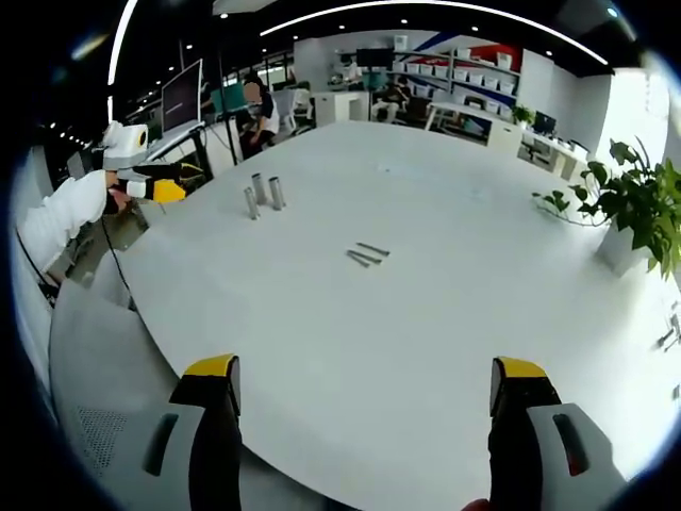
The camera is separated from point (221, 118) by 155 cm.
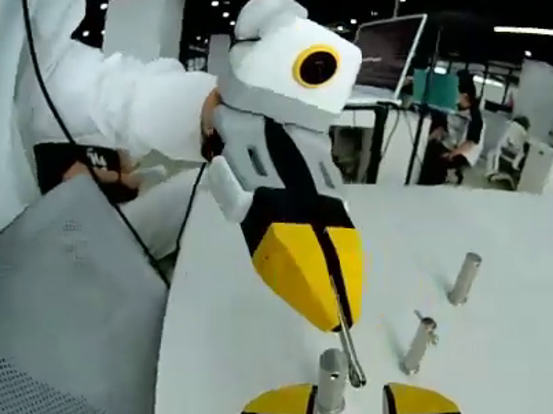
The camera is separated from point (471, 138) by 188 cm.
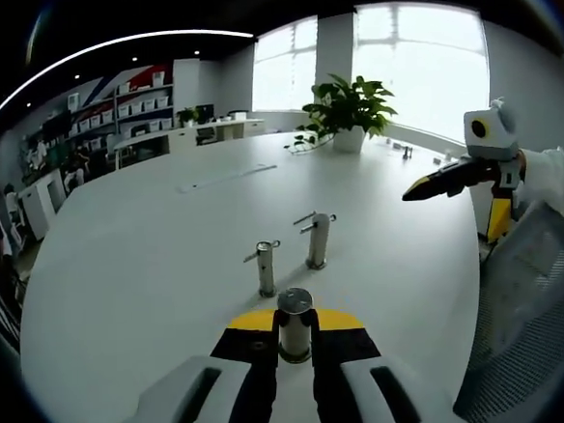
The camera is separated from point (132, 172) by 65 cm.
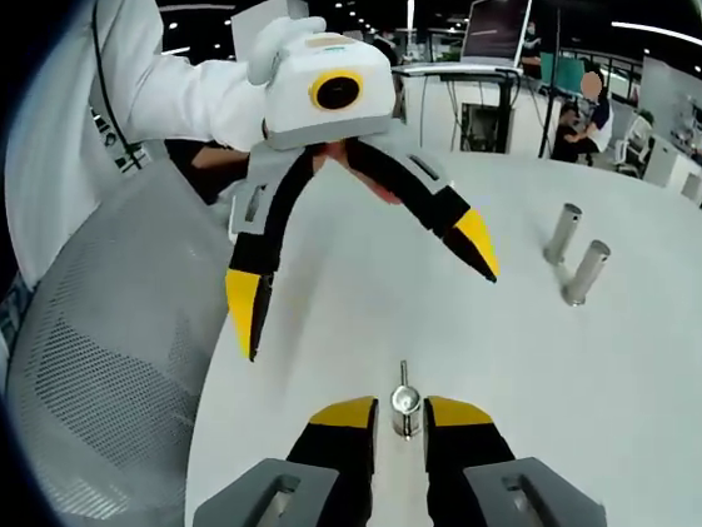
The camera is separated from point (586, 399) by 11 cm.
